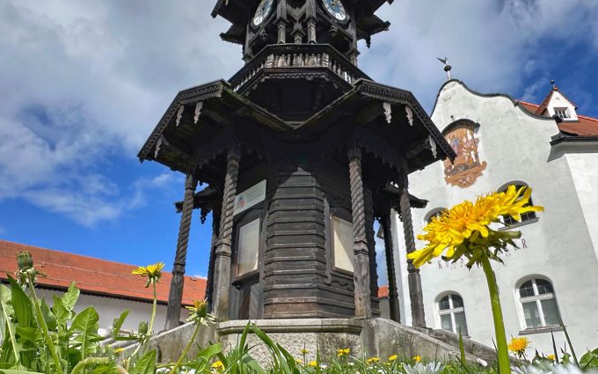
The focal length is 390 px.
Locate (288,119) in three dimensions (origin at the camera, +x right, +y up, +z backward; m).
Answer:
(-0.19, 1.44, -8.61)

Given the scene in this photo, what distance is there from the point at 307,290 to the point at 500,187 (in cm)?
990

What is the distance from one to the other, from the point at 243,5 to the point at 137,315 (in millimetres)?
12392

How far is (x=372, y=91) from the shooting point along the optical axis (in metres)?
6.92

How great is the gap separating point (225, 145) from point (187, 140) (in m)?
1.15

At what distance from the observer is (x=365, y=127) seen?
25.0ft

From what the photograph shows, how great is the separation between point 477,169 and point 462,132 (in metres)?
1.96

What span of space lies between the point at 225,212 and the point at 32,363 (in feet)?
17.8

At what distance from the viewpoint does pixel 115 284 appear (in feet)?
54.4

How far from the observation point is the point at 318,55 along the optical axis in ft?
28.2

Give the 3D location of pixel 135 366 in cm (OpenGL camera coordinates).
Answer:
(-64, -71, -151)

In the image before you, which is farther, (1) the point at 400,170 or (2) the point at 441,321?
(2) the point at 441,321

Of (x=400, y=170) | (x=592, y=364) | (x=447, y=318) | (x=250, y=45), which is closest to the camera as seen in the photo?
(x=592, y=364)

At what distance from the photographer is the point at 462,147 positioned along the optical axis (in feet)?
51.4

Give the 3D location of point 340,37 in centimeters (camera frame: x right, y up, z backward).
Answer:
(115, 392, -1063)

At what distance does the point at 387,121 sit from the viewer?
6.95 metres

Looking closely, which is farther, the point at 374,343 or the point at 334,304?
the point at 334,304

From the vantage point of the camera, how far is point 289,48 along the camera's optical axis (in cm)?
861

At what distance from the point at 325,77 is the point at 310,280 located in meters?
3.98

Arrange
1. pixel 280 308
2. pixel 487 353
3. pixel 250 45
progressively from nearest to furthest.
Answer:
pixel 487 353 < pixel 280 308 < pixel 250 45

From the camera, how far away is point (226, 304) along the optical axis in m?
6.24

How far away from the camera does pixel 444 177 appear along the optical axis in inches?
610
